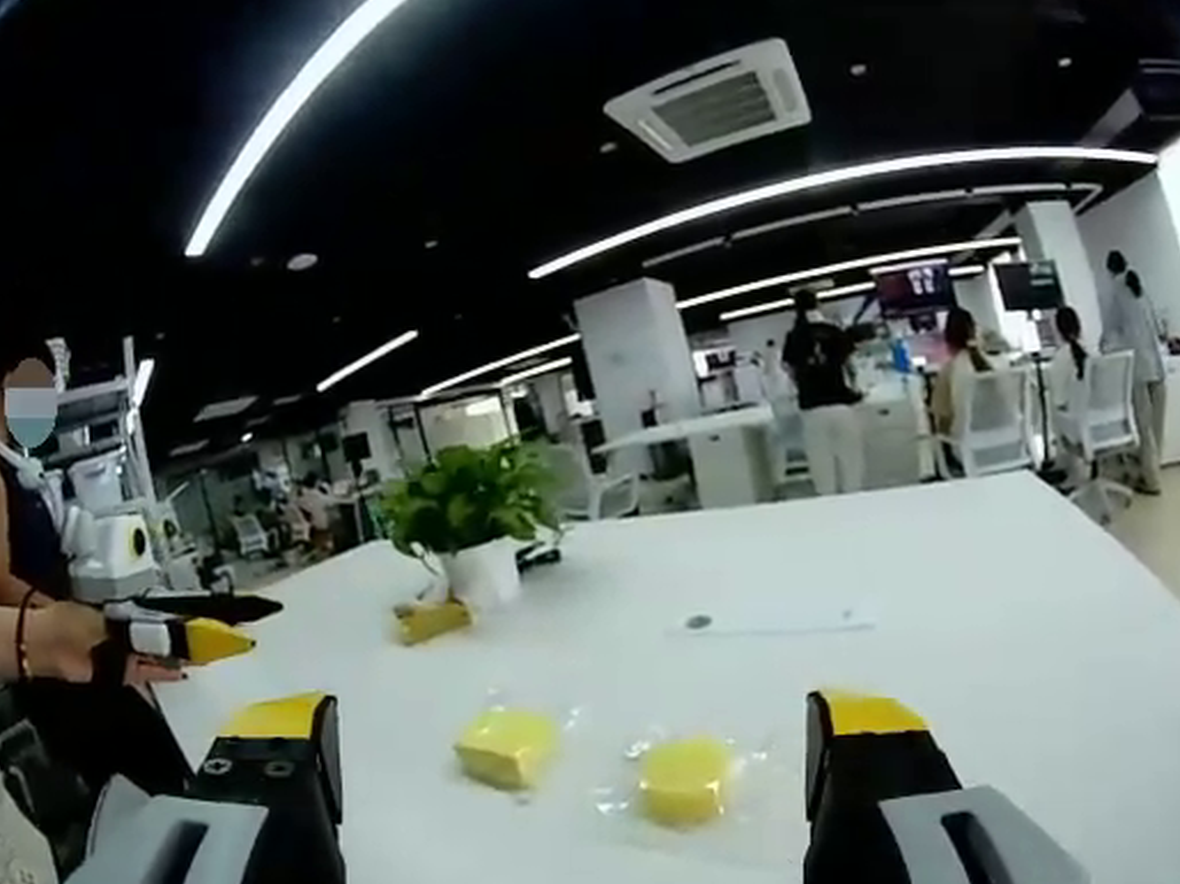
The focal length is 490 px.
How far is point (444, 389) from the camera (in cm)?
593.3
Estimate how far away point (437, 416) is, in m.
6.006
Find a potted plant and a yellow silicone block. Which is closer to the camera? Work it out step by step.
Potted plant: at (474, 497), depth: about 87.6 cm
Yellow silicone block: at (685, 772), depth: about 33.3 cm
Comparison: 33.3 < 87.6
Closer to the camera: yellow silicone block
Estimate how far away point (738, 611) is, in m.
0.655
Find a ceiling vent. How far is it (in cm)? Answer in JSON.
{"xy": [740, 95], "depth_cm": 173.6}
